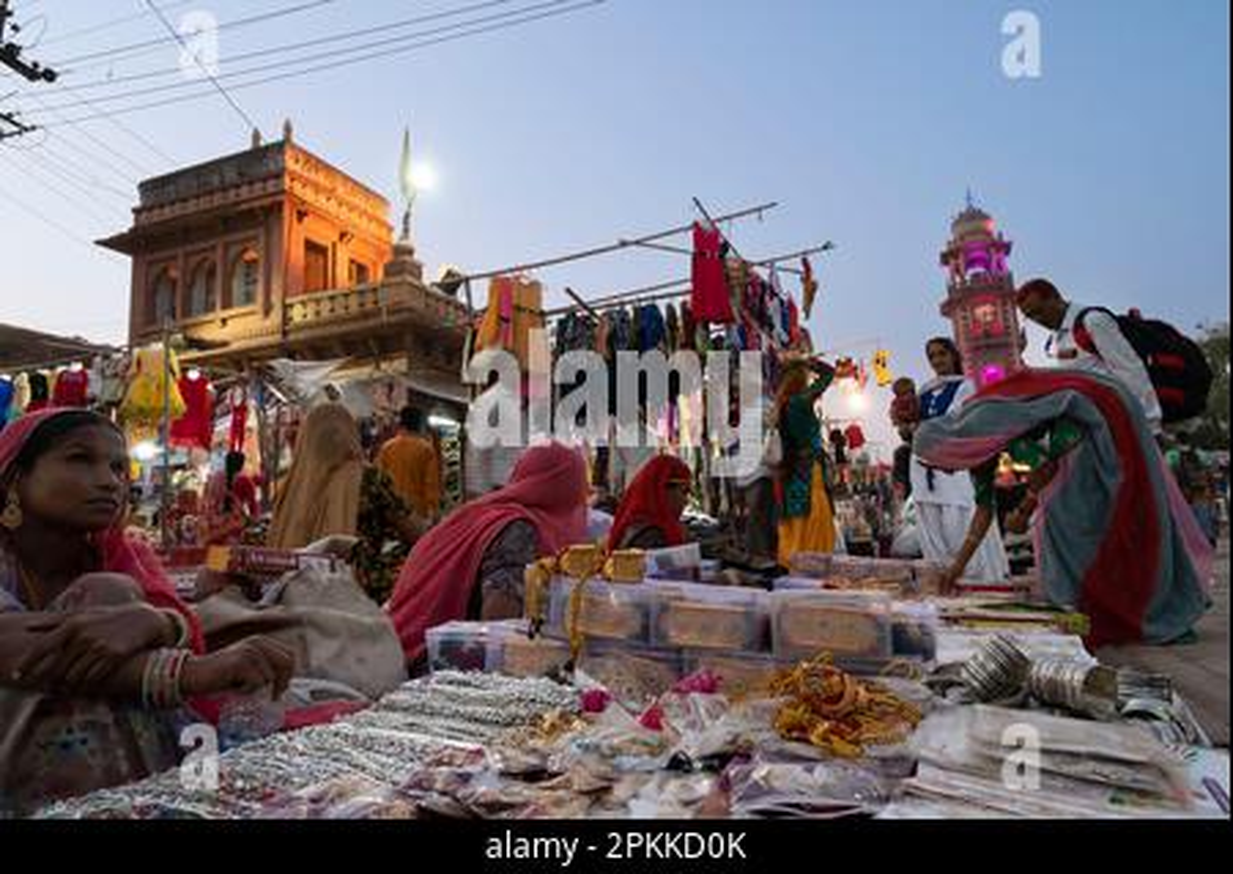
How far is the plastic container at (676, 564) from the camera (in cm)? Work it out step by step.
Edges: (645, 561), (700, 561)
Actual size ≈ 17.9 cm
Apparent size = 700 - 645 = 55 px
Focal length ≈ 780 px
Distance from the camera = focal length · actual size / apparent size = 780 · 17.9 / 55 = 253.9 cm
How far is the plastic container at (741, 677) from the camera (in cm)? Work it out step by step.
Edges: (682, 657), (787, 663)
Actual size ≈ 24.0 cm
Apparent size = √((787 - 682)² + (663 - 657)²) = 105 px
Distance from the camera = focal length · actual size / apparent size = 780 · 24.0 / 105 = 178.3 cm
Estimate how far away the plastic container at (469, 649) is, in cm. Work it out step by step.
Edges: (427, 633), (524, 632)
Actual size ≈ 28.3 cm
Apparent size = √((524 - 427)² + (633 - 632)²) = 97 px
Distance from the camera = focal length · actual size / apparent size = 780 · 28.3 / 97 = 227.6 cm
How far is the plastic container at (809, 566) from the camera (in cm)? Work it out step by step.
Edges: (788, 567), (831, 572)
Actual size ≈ 19.7 cm
Apparent size = √((831 - 788)² + (572 - 567)²) = 43 px
Distance from the camera = focal length · actual size / apparent size = 780 · 19.7 / 43 = 357.3 cm
